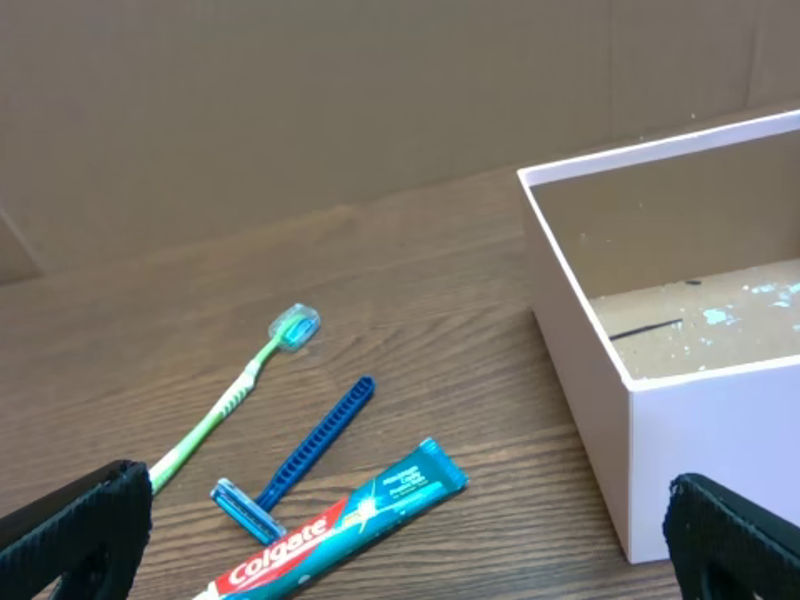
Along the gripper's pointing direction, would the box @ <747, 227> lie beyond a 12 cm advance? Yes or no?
yes
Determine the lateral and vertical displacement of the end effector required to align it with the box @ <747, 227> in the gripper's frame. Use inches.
Move the gripper 8.5 in to the right and 1.4 in down.
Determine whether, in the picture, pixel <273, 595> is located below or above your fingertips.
In the picture, pixel <273, 595> is below the fingertips.
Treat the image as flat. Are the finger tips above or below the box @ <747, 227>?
In the image, the finger tips are below the box @ <747, 227>.
